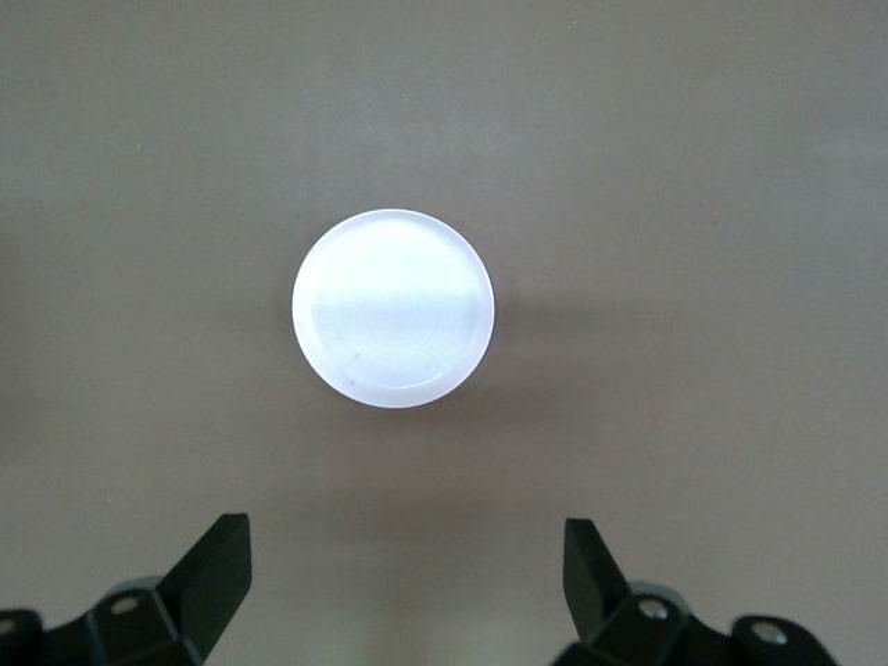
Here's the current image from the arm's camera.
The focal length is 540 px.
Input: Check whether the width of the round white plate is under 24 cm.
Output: Yes
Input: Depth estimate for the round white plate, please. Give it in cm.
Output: 50.2 cm
